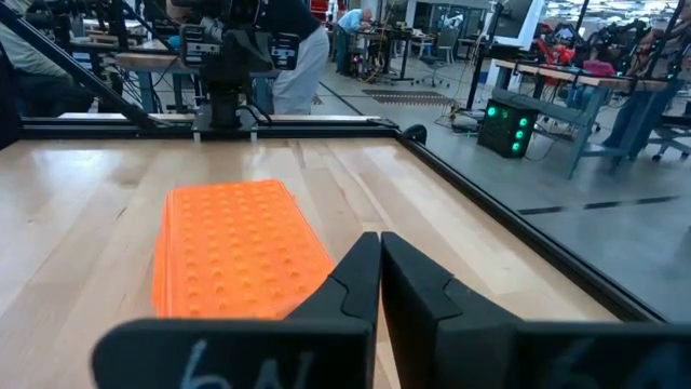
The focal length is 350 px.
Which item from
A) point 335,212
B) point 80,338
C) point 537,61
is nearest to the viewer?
point 80,338

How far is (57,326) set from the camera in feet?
0.865

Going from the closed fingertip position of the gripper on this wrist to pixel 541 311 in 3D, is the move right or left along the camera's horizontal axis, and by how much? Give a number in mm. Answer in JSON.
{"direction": "right", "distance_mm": 174}

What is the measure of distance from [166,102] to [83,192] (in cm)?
195.6

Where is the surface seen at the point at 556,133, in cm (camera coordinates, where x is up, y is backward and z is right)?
(55.4, -313.5, 193.5)

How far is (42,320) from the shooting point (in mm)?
269

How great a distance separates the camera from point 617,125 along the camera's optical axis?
3129 millimetres

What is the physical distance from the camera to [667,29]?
2.386 metres

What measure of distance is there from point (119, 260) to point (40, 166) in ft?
1.011

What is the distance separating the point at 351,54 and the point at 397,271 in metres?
5.351

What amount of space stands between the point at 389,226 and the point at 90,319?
31.1cm

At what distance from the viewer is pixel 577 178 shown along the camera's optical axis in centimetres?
288.0

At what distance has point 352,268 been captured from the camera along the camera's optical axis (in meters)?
0.080

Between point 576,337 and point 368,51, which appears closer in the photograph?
point 576,337

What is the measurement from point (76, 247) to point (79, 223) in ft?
0.180

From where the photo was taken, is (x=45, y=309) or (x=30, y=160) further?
(x=30, y=160)

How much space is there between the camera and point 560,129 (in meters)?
3.246

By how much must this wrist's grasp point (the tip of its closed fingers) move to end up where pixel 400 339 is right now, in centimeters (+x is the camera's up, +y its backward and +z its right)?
(-1.7, 2.4, 0.3)

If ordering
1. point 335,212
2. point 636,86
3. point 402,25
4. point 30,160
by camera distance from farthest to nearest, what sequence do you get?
point 402,25 → point 636,86 → point 30,160 → point 335,212

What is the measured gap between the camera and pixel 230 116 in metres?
0.694

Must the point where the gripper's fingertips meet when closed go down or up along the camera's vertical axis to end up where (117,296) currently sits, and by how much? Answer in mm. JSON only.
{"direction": "down", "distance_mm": 68}

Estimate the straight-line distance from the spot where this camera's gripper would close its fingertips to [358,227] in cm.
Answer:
32.1

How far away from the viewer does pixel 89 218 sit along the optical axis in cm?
40.0

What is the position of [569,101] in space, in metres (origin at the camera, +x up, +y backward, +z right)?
(0.713, -2.636, 1.728)

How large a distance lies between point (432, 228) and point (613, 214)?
8.554 ft

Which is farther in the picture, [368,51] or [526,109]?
[368,51]

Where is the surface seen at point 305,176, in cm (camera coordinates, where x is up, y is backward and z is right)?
(2.9, -55.4, -5.9)
